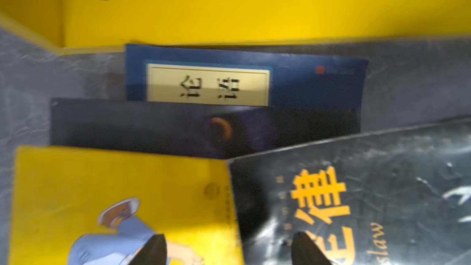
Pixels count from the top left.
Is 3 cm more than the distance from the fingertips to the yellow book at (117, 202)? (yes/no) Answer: no
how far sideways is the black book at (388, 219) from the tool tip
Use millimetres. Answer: right: 102 mm
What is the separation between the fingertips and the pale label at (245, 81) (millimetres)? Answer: 104 mm
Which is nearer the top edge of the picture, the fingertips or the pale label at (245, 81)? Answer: the pale label at (245, 81)
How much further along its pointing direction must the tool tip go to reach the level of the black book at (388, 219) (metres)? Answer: 0.029 m
